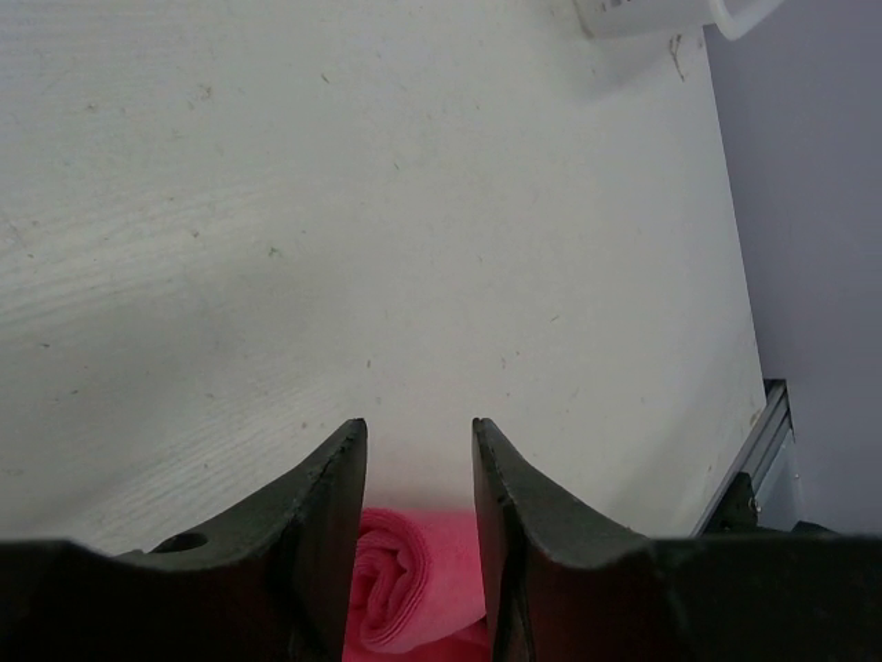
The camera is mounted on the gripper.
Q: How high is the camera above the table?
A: 219 millimetres.
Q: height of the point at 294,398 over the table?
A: 0 millimetres.
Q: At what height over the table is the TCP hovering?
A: 105 millimetres.
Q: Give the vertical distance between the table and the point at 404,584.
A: 50 millimetres.
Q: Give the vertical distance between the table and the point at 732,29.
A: 102 millimetres.
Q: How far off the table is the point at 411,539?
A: 52 millimetres.
